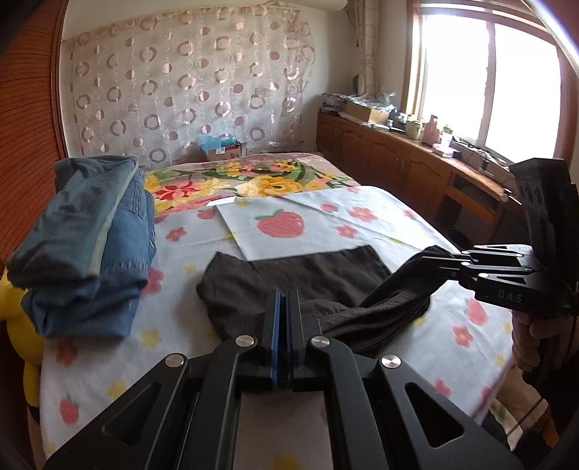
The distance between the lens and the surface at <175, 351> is 0.18 metres.
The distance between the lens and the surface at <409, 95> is 1.48 metres.
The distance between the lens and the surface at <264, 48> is 1.45 metres.
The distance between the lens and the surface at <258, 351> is 0.07 metres.
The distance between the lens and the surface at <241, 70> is 1.52 metres.
